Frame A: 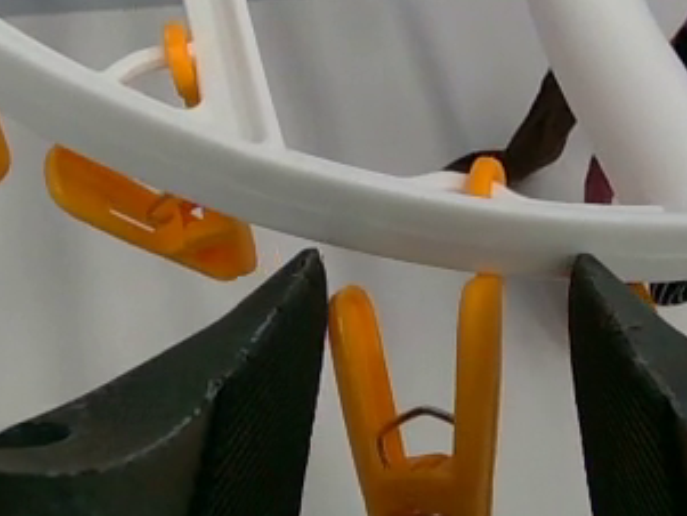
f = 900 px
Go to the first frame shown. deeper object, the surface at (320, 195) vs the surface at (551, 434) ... surface at (551, 434)
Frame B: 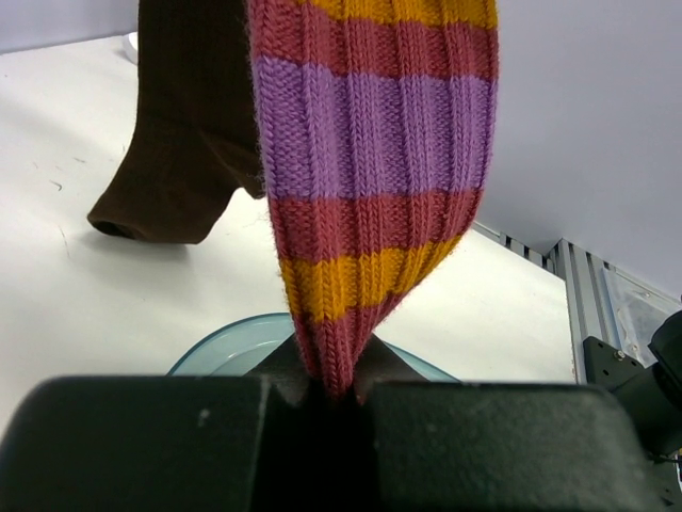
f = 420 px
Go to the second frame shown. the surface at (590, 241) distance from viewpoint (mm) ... 626
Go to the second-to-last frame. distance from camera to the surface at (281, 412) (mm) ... 117
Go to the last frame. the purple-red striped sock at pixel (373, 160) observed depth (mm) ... 77
